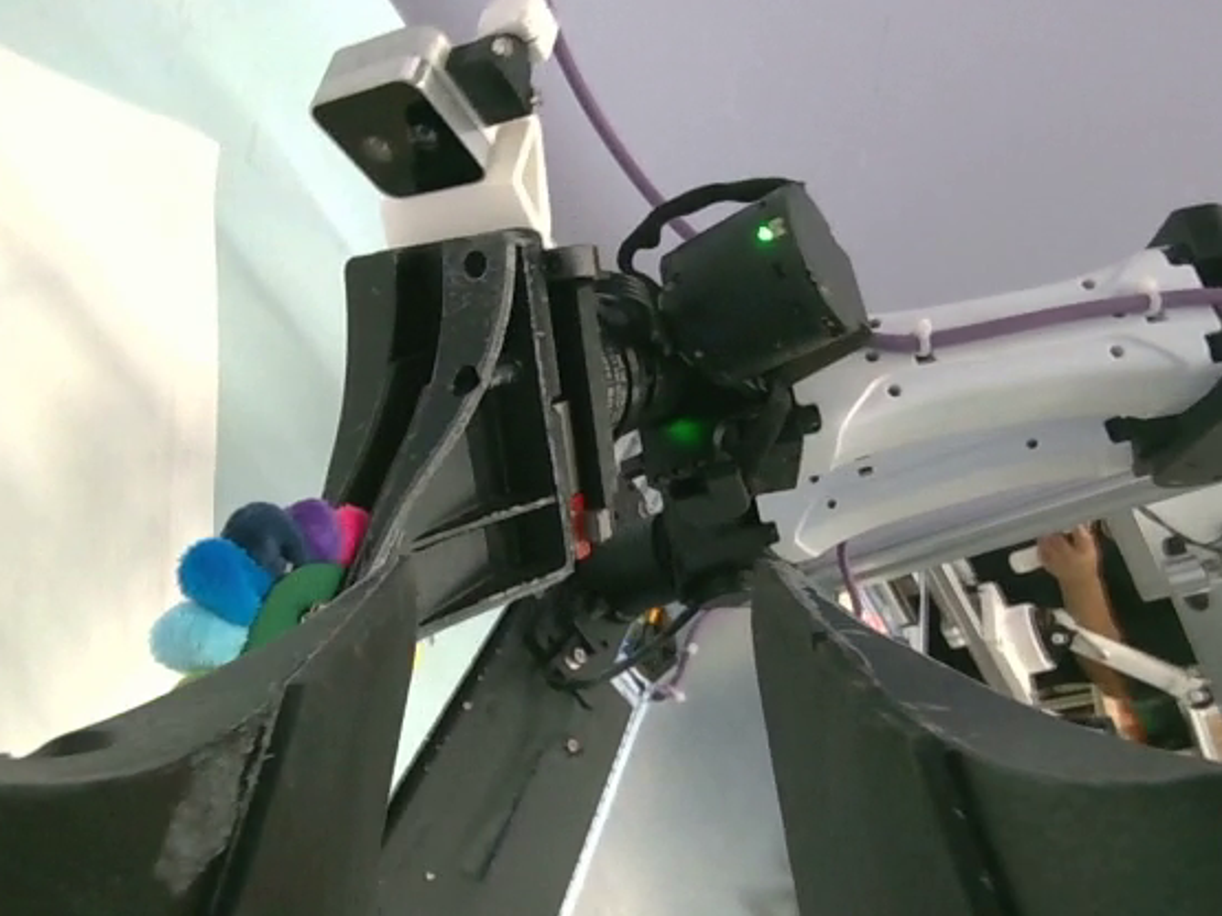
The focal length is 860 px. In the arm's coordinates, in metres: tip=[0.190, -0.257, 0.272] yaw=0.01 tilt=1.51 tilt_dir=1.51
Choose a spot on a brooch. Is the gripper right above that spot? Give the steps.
Brooch: at (256, 578)
Spot straight below the gripper: (7, 810)
Offset right in the picture: about -0.022 m (measured in the arm's xy plane; from this camera angle, the point appears right of the landing spot)
Offset up in the picture: about 0.017 m
Picture right, in the arm's axes = (cos(yaw), sin(yaw)) = (cos(0.01), sin(0.01)) = (1.000, 0.010)
Picture up, in the arm's axes = (-sin(yaw), cos(yaw)) = (-0.010, 1.000)
Move = offset right * picture right + offset up * picture up = -0.022 * (1.000, 0.010) + 0.017 * (-0.010, 1.000) = (-0.022, 0.017) m
Goal = tip + move = (0.190, -0.257) + (-0.022, 0.017) = (0.168, -0.240) m
Length of the move = sqrt((-0.022)^2 + 0.017^2) = 0.028 m
Lined up (within 0.02 m)? 0.028 >= 0.02, so no
